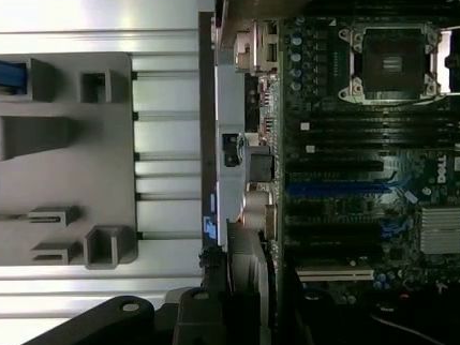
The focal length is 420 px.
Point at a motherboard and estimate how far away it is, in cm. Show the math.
Pixel: (399, 121)
Edges: (390, 15), (421, 286)
Apparent size = √((421 − 390)² + (286 − 15)²) = 273 px
Physical size ≈ 26.2 cm
Distance from the camera = focal length × physical size / apparent size = 420 × 26.2 / 273 = 40.3 cm
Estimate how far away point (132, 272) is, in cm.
42.5
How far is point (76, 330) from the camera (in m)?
0.090
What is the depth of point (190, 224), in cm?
42.1
